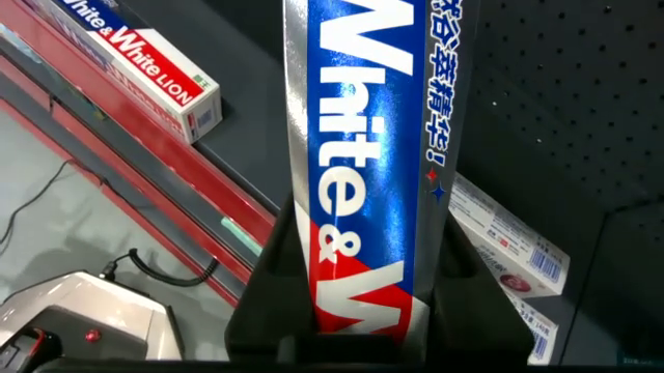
Along the optical axis, the spot at pixel 52,144 is offset behind the spot at pixel 481,245 by 29 inches.
In terms of distance to the camera, between the spot at pixel 160,246 and the spot at pixel 629,227 the larger belongs to the spot at pixel 160,246.
The spot at pixel 146,283 appears at a camera distance of 40 inches.
Along the camera's viewing axis, the spot at pixel 46,265 is 40 inches out.
The spot at pixel 111,237 sits 43 inches from the camera.
